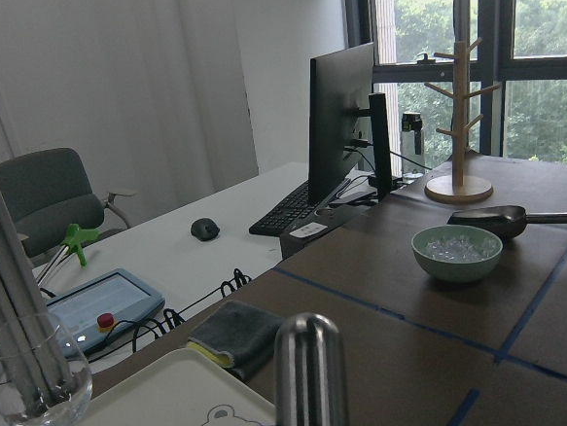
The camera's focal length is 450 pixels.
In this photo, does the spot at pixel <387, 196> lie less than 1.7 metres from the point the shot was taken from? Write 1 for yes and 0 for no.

1

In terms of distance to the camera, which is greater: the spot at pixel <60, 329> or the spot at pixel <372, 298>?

spot at pixel <372, 298>

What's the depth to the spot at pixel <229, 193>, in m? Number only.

1.57

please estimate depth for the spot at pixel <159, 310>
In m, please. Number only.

0.92

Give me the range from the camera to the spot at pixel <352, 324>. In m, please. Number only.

0.65

